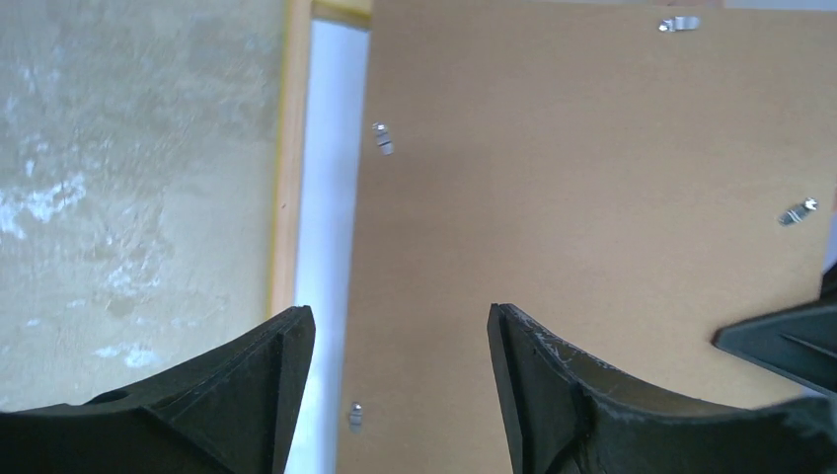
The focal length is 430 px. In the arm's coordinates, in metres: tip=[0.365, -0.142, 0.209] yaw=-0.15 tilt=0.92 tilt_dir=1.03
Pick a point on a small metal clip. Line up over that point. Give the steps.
Small metal clip: pixel (678, 24)
Where the gripper would land: (300, 272)
Gap right in the image ≈ 0.205 m
Gap up in the image ≈ 0.162 m
Image right, in the arm's axes = (cos(yaw), sin(yaw)) = (cos(-0.15), sin(-0.15)) = (0.989, -0.149)
Image up, in the arm's axes = (-sin(yaw), cos(yaw)) = (0.149, 0.989)
Move = gap right × image right + gap up × image up = 0.205 × (0.989, -0.149) + 0.162 × (0.149, 0.989) = (0.227, 0.130) m
Target = tip + move = (0.365, -0.142) + (0.227, 0.130) = (0.592, -0.012) m
Distance to move = √(0.227² + 0.130²) = 0.262 m
Lined up already (within 0.02 m)? 0.262 ≥ 0.02, so no
